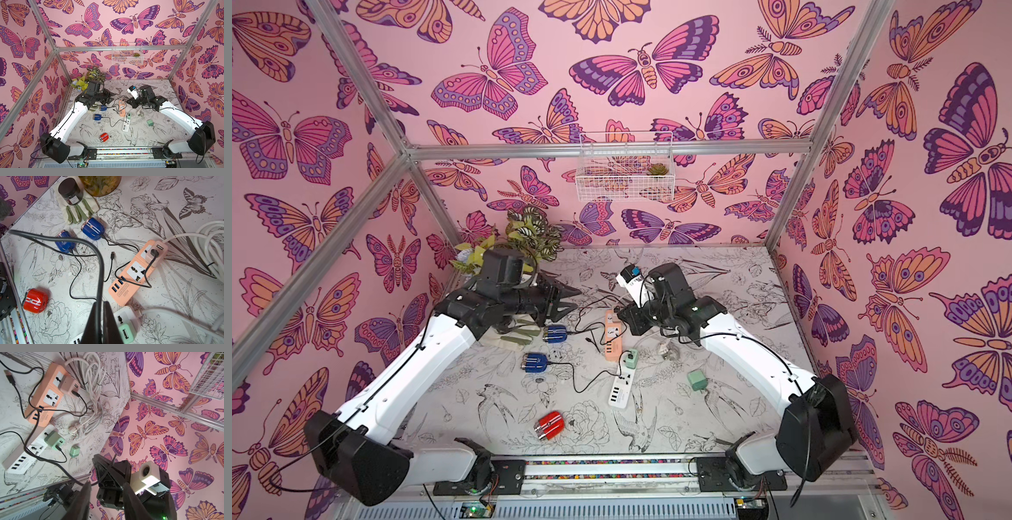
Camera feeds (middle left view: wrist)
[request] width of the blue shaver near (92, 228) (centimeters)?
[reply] Approx. 6.8 cm.
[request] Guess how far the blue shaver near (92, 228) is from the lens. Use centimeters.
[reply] Approx. 34.7 cm.
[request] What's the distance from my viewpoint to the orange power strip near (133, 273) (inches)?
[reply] Approx. 10.5 in.
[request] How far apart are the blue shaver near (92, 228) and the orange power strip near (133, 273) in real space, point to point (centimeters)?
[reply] Approx. 16.5 cm.
